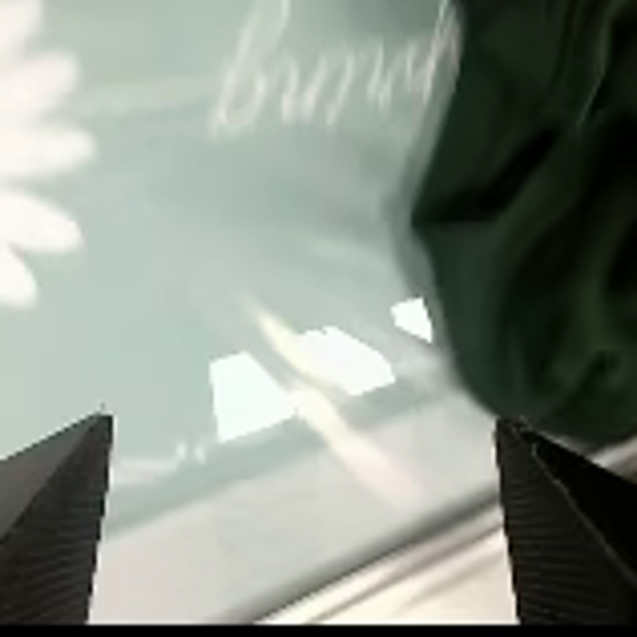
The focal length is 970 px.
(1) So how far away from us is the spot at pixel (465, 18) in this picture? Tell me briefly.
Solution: About 12.2 inches.
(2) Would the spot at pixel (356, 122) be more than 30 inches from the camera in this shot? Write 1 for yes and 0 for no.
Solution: 0
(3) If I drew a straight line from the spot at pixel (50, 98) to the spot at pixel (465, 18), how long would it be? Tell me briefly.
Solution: It's about 5.4 inches.
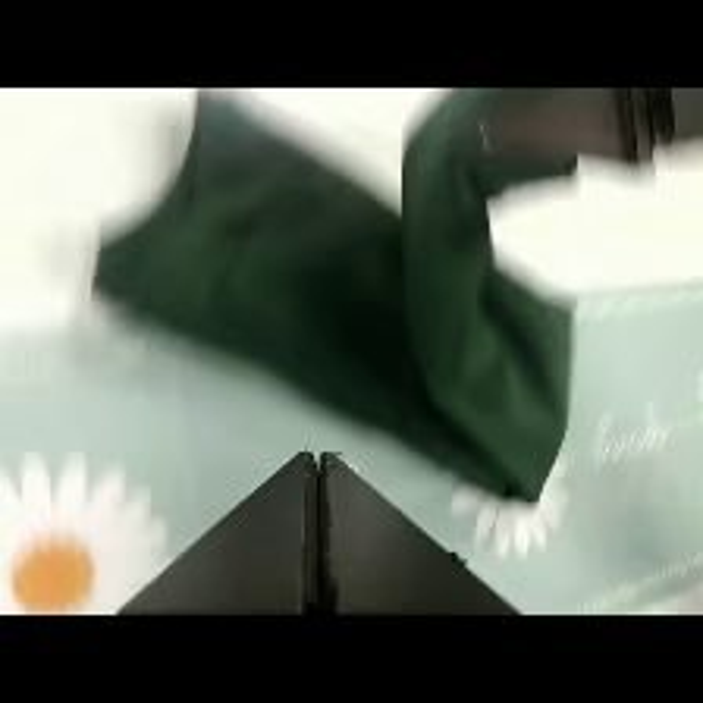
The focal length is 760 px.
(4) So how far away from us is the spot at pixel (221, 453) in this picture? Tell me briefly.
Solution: About 16.8 inches.
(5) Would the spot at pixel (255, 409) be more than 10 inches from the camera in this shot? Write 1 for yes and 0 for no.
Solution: 1
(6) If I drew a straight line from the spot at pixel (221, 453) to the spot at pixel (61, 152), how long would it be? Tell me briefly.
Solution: It's about 7.6 inches.
